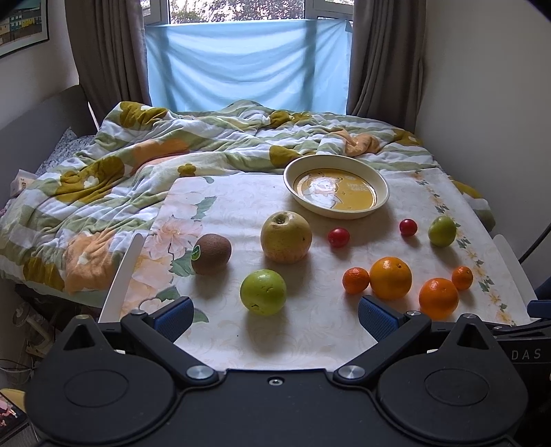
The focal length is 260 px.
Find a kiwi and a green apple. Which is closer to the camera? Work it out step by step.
Kiwi: pixel (211, 253), depth ≈ 31.8 cm
Green apple: pixel (262, 291), depth ≈ 26.8 cm
Compare the depths: 26.8 < 31.8
Answer: green apple
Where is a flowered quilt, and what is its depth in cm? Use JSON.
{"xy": [68, 231], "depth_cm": 63.7}
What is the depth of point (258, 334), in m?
0.278
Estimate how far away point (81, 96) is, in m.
1.057
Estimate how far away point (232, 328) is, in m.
0.282
